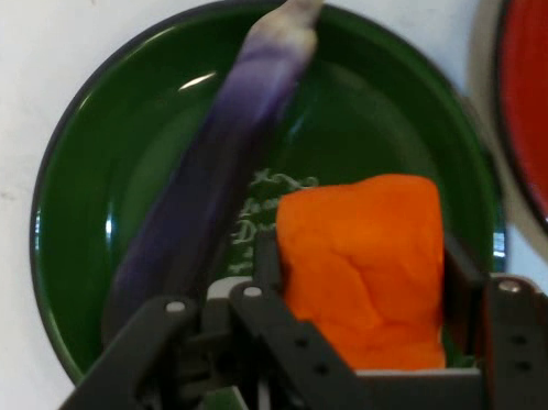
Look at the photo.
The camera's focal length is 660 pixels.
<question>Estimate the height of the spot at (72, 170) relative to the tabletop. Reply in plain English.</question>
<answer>Relative to the tabletop, the height of the spot at (72, 170) is 2.4 cm.</answer>
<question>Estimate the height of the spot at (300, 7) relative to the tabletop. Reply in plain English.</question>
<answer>Relative to the tabletop, the height of the spot at (300, 7) is 4.6 cm.</answer>
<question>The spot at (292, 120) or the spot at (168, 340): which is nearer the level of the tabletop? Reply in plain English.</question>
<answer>The one that's lower is the spot at (292, 120).</answer>
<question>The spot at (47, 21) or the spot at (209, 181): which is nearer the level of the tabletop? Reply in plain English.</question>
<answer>Of the spot at (47, 21) and the spot at (209, 181), the spot at (47, 21) is lower.</answer>
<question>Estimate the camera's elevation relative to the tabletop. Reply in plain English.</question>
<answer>The lens's height over the tabletop is 33.4 cm.</answer>
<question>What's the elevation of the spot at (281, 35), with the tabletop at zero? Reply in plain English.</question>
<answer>Relative to the tabletop, the height of the spot at (281, 35) is 4.7 cm.</answer>
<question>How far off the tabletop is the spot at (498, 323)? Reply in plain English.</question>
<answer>The spot at (498, 323) is 20.8 cm above the tabletop.</answer>
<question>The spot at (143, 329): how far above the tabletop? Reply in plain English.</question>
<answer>Measured up from the tabletop, the spot at (143, 329) is at 21.5 cm.</answer>
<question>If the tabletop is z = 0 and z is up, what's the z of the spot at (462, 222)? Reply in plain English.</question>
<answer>Measured up from the tabletop, the spot at (462, 222) is at 1.8 cm.</answer>
